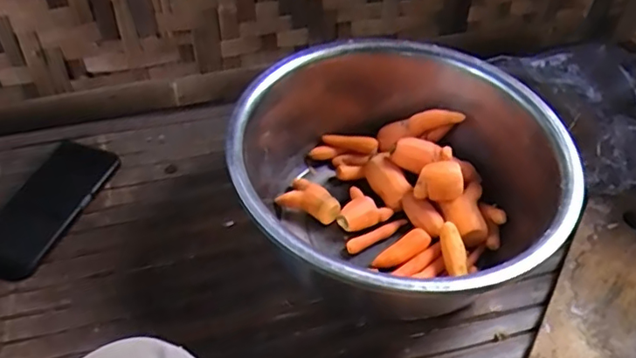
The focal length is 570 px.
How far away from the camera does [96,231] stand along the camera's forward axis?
1.907ft

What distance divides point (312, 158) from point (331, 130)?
42mm

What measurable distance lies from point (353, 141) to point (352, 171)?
0.035m

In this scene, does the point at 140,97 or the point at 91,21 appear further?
the point at 140,97

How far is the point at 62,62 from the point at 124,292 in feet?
0.883

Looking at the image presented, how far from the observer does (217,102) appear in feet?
2.306

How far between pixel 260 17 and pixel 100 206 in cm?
27.7

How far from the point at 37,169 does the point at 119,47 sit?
0.168 metres

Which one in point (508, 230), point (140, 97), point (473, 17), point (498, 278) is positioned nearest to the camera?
point (498, 278)

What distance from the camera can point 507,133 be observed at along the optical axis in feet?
1.950

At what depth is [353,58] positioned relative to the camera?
60.3 cm

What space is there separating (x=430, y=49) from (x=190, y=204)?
12.11 inches

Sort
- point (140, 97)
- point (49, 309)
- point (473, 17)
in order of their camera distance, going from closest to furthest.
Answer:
point (49, 309) < point (140, 97) < point (473, 17)

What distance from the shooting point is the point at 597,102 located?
68.4 centimetres

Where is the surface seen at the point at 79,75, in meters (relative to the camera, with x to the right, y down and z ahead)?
(-0.267, -0.116, 0.633)

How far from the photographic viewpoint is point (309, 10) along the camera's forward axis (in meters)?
0.669

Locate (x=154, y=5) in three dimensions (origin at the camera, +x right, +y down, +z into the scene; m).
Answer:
(-0.174, -0.184, 0.600)

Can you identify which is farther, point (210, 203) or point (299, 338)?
point (210, 203)

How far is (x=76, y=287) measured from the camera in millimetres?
538

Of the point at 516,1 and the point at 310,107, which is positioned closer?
the point at 310,107

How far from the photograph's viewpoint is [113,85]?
2.146ft

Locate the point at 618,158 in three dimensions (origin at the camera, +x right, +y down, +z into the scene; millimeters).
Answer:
(333, -23, 627)

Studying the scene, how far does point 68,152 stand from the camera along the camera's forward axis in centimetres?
65.6
